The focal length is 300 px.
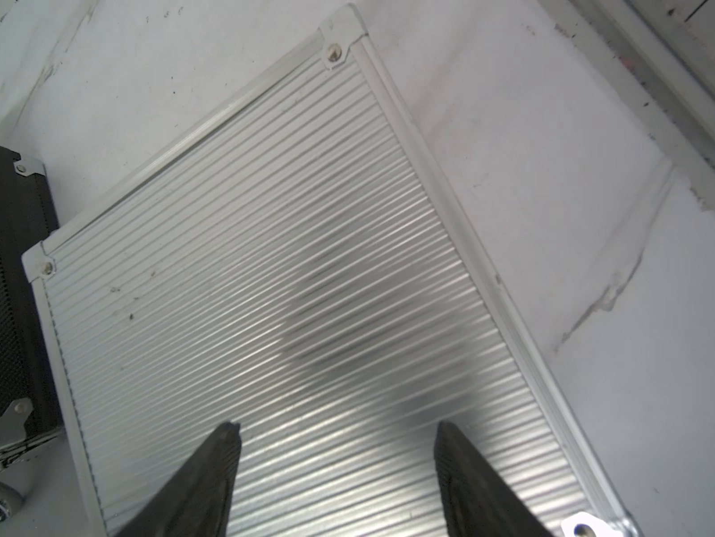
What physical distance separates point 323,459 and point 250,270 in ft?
0.264

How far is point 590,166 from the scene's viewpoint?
15.6 centimetres

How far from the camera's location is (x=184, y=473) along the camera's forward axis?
2.64 inches

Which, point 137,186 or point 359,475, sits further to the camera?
point 137,186

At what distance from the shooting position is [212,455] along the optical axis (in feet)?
0.239

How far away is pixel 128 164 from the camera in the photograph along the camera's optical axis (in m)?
0.222

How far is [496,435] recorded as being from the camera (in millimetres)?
112

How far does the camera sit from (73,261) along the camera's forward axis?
153 mm

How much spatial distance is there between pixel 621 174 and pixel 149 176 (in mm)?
231

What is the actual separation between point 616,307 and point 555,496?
87 mm

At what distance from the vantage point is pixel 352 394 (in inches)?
4.83

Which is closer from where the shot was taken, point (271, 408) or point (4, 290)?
point (271, 408)

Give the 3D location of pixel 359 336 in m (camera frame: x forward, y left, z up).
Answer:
(0.123, 0.000, -0.026)

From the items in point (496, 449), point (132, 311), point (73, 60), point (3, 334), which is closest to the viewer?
point (496, 449)

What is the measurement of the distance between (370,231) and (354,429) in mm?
75

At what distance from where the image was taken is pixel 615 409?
5.74 inches

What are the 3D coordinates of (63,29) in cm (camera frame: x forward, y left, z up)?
(25.1, 26.3, 19.8)
